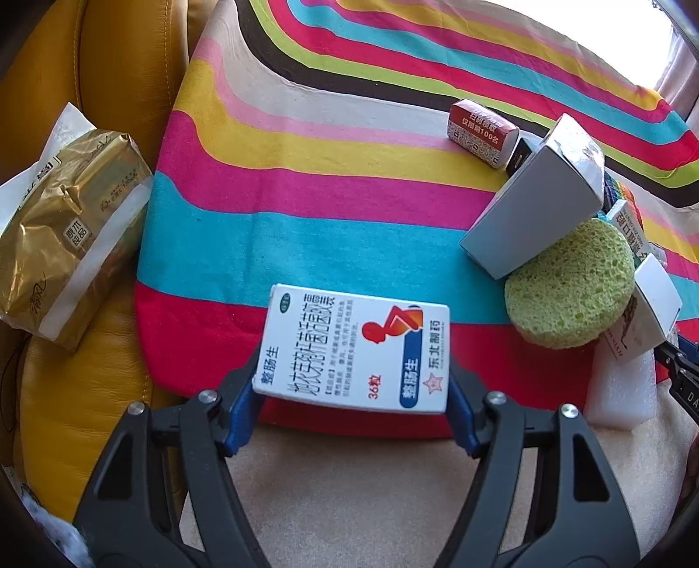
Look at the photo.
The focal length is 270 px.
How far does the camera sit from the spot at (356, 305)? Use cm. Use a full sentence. From where the picture was taken, the spot at (356, 305) is about 9.4 centimeters away.
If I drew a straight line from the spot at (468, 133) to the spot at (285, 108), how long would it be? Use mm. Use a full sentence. The vector from the spot at (468, 133) to the spot at (285, 108) has a length of 166 millimeters.
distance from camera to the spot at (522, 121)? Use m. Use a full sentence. In camera coordinates, the spot at (522, 121) has a depth of 0.256 meters.
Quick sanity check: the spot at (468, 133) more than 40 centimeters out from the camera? Nope
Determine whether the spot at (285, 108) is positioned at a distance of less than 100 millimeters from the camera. Nope
